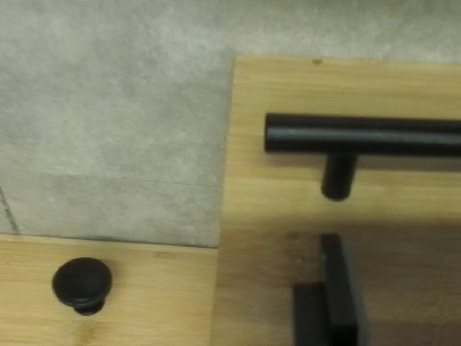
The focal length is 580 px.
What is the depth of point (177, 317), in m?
0.341
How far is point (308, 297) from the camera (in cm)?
13.5
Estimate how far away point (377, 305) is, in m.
0.176
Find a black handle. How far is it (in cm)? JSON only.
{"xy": [341, 137], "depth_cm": 18.3}
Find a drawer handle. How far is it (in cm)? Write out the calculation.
Pixel: (81, 283)
Endpoints: (56, 272), (107, 294)
Apparent size = sqrt((107 - 56)^2 + (294 - 272)^2) = 56 px
Actual size: about 3.2 cm
Depth = focal length * actual size / apparent size = 580 * 3.2 / 56 = 33.1 cm
